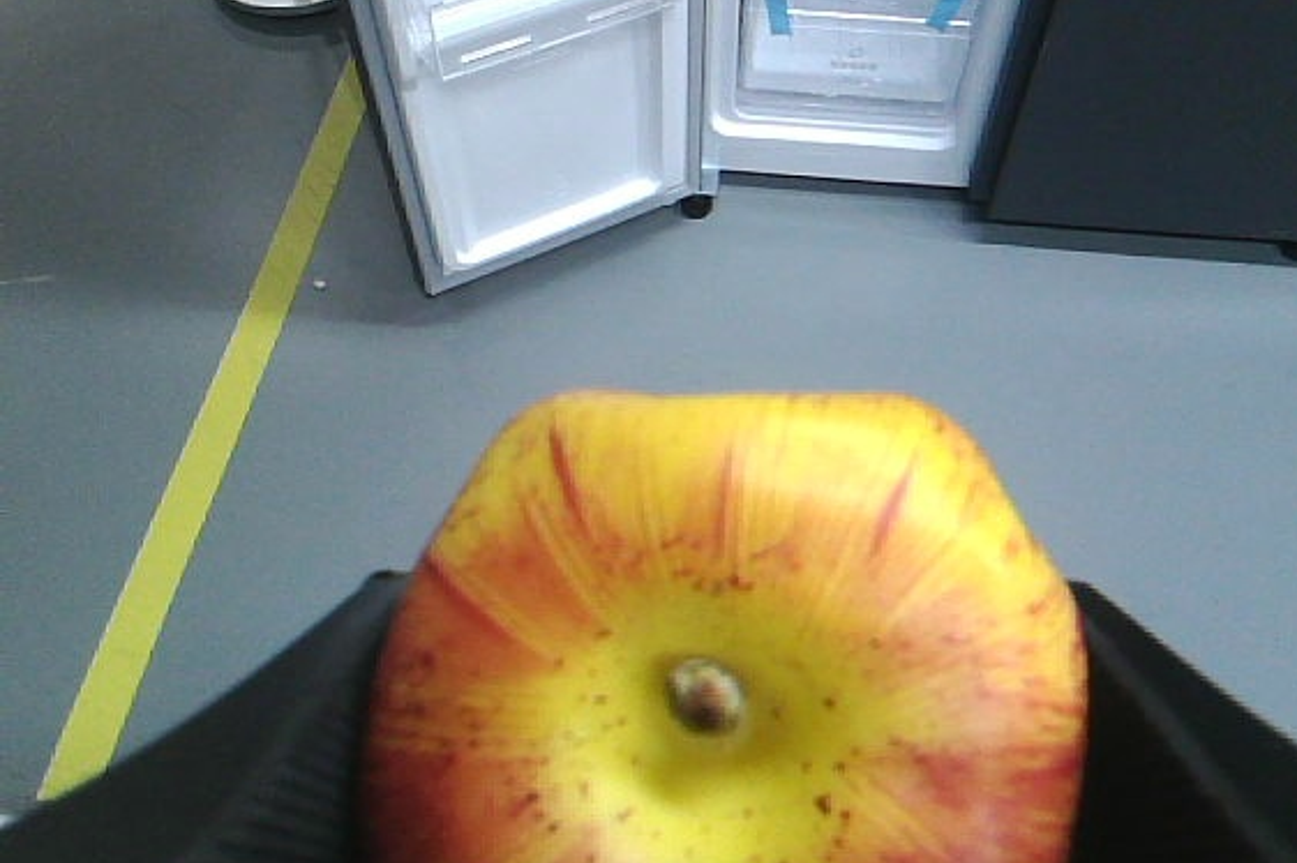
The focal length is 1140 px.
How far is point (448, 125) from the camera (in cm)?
119.7
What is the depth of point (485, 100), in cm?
120.0
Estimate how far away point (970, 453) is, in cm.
10.8
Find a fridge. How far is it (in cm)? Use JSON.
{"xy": [591, 35], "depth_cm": 121.1}
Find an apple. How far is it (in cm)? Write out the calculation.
Pixel: (730, 681)
Opposite edges: (377, 678), (1083, 678)
Span in pixels = 1083 - 377 = 706 px
Actual span ~ 6.0 cm
Distance from the camera = focal length * actual span / span in pixels = 1140 * 6.0 / 706 = 9.7 cm
